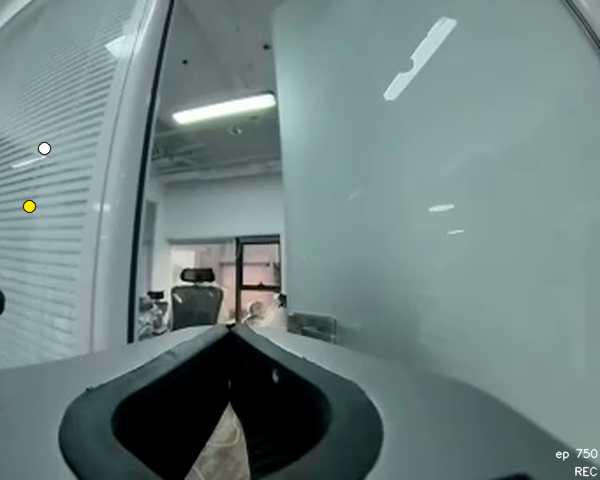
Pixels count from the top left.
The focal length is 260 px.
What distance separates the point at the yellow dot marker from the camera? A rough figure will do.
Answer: 15 in.
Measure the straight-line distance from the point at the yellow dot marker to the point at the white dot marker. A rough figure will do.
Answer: 6 in.
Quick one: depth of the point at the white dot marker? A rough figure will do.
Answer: 16 in.
